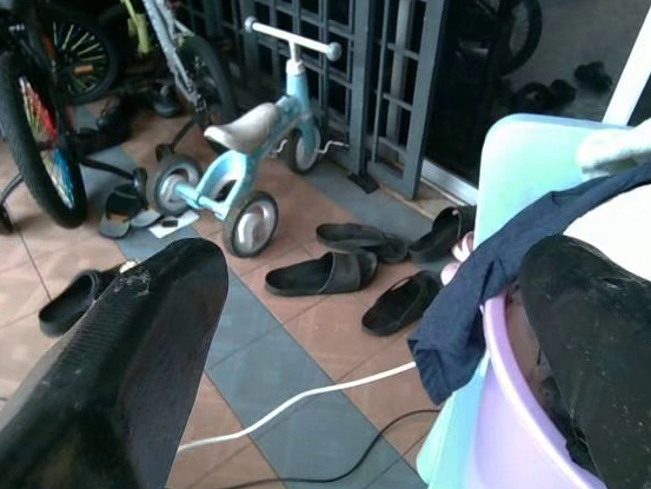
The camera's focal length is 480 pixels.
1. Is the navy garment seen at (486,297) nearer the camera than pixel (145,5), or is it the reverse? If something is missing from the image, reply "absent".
navy garment seen at (486,297)
